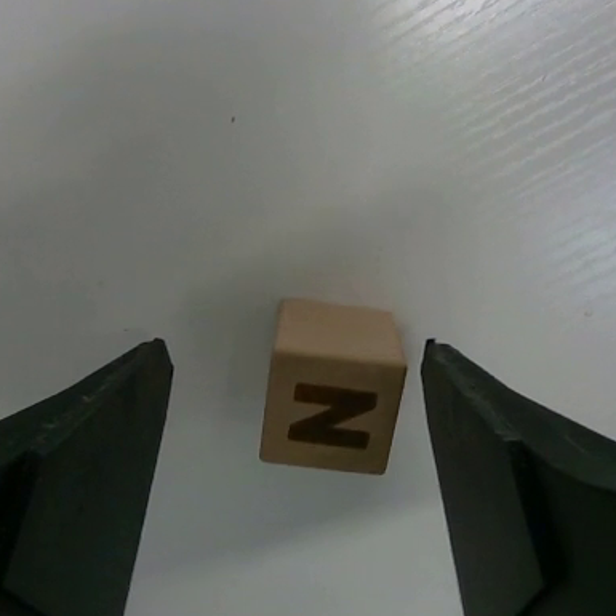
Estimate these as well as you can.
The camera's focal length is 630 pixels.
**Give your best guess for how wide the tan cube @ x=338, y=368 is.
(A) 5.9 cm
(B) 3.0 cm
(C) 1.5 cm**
B

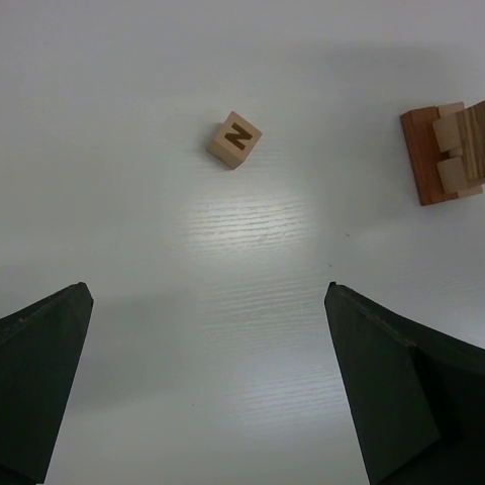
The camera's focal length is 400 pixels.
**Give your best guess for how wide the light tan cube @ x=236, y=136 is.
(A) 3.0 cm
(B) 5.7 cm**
A

